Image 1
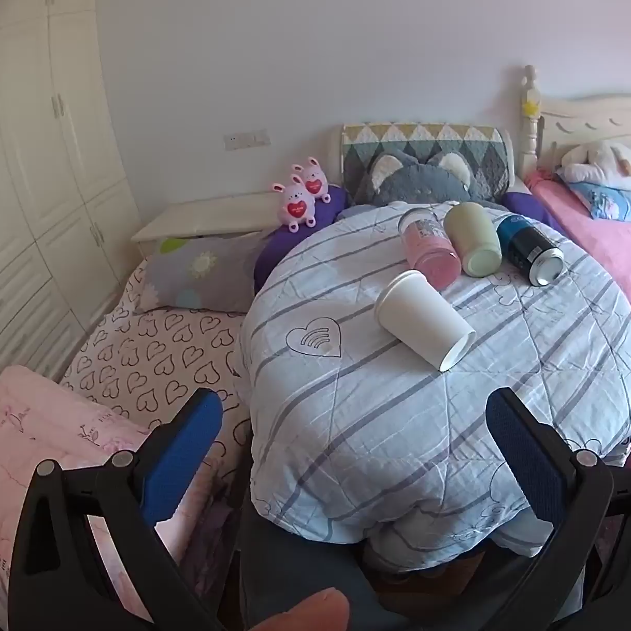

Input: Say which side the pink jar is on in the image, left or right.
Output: Right
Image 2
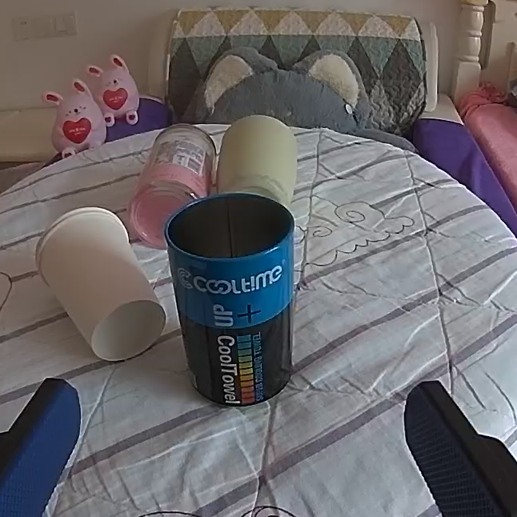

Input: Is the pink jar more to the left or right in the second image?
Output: Left
